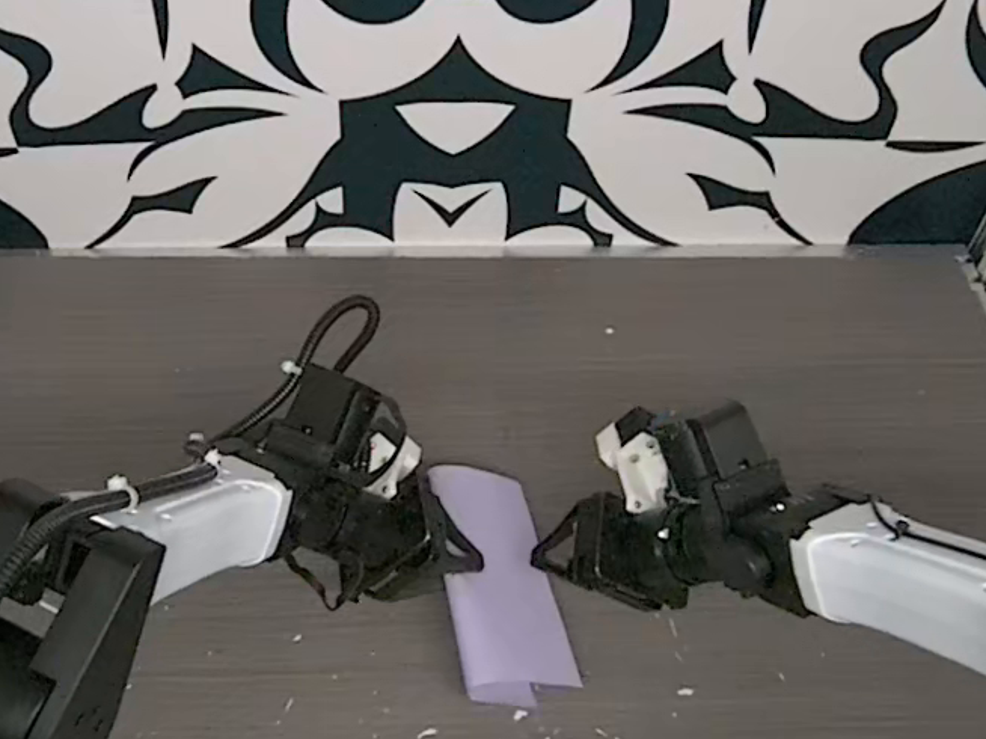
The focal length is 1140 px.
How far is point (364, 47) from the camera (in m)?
1.10
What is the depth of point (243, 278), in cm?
127.4
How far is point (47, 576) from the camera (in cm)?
57.2
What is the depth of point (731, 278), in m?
1.27
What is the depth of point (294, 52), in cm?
110.4
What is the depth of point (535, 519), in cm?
100.2
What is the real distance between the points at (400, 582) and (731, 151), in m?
0.61
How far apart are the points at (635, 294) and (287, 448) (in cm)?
59.4
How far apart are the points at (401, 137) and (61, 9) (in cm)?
34.9
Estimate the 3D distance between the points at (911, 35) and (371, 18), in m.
0.52
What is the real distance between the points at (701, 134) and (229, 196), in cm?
50.3
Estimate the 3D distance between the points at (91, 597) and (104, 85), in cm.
73.5
